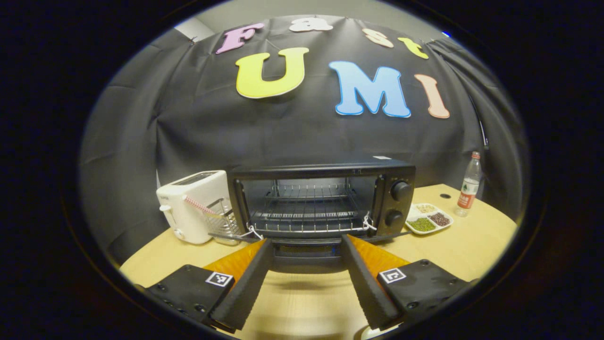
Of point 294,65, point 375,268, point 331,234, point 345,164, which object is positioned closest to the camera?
point 375,268

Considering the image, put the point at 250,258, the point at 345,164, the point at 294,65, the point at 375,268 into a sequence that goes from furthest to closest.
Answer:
1. the point at 294,65
2. the point at 345,164
3. the point at 250,258
4. the point at 375,268

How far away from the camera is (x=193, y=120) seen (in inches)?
20.31

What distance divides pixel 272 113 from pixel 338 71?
352mm

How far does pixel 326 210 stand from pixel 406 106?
2.044ft

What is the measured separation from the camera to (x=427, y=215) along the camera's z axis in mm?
316

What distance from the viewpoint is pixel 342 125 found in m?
0.534

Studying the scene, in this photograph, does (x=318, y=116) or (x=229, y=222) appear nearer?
(x=229, y=222)

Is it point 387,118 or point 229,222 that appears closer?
point 229,222

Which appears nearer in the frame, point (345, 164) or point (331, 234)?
point (345, 164)

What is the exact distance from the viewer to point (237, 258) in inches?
3.85

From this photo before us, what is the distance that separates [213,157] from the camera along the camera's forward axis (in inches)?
22.38

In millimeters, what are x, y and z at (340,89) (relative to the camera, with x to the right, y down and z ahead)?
(153, -380, 504)

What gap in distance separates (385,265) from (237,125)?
0.629 meters

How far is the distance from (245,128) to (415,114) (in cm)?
75.4

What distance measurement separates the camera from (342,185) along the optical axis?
0.516m

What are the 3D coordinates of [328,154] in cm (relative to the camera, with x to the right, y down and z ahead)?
(9.8, -8.1, 55.7)

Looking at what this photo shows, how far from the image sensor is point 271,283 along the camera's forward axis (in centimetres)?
19.5

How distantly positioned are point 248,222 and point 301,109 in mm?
468

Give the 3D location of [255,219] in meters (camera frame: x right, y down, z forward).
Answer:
(-0.113, 0.125, 0.328)

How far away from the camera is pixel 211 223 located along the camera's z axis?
0.302 meters

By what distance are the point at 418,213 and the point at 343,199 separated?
25.5 cm

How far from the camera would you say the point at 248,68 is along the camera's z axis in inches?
19.08
